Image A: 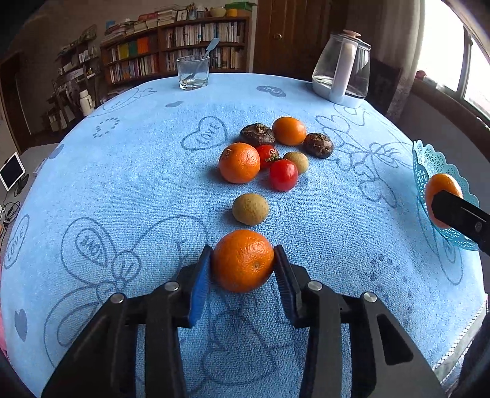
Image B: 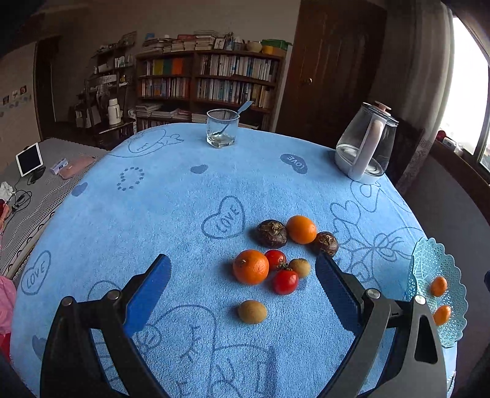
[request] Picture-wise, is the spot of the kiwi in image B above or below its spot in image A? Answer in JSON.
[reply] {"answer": "below"}
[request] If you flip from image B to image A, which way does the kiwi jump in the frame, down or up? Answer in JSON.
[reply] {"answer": "up"}
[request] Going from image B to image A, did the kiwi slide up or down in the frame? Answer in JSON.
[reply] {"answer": "up"}
